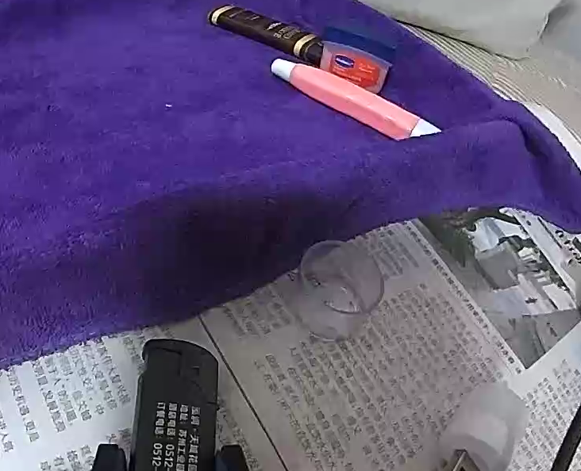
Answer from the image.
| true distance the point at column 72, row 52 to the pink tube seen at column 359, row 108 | 15.0 cm |
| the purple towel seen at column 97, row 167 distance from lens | 17.4 cm |
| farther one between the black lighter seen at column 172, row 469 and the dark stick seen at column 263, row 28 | the dark stick |
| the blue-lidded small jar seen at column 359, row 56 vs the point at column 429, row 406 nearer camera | the point at column 429, row 406 |
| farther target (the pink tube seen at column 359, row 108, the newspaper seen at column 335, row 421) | the pink tube |
